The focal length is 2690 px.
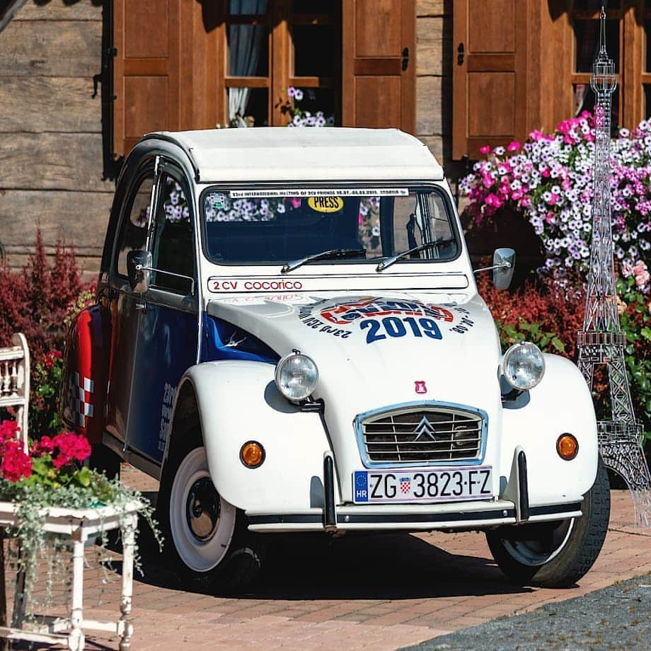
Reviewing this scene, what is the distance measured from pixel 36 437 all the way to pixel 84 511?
8.74 meters

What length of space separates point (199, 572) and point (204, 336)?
127 cm

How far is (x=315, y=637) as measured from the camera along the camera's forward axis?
32.4ft

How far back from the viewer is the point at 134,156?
45.9ft

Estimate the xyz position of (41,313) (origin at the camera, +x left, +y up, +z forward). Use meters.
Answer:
(1.95, 0.08, 18.41)

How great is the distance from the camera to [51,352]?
1769 centimetres

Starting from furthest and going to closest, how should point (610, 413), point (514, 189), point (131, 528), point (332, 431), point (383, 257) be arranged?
point (514, 189) > point (610, 413) > point (383, 257) > point (332, 431) > point (131, 528)

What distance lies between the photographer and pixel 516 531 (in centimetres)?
1156

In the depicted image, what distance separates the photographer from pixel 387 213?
513 inches

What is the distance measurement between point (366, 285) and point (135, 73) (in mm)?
9045

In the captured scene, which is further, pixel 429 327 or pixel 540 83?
pixel 540 83

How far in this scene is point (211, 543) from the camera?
36.3 feet

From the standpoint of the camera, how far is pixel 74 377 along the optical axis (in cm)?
1410

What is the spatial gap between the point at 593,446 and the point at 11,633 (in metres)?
3.25

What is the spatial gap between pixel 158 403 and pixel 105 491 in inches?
135

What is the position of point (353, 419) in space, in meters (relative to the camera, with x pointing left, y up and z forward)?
(-0.11, -0.37, 10.63)

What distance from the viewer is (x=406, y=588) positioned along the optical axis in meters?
11.6

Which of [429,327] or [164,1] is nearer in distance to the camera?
[429,327]

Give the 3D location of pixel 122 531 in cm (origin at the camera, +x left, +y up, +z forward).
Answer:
(68, -69, 902)

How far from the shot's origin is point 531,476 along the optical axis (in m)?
10.9

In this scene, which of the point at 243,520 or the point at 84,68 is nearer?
the point at 243,520

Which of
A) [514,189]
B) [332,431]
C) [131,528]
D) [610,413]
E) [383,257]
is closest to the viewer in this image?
[131,528]

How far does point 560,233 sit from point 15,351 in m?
8.21
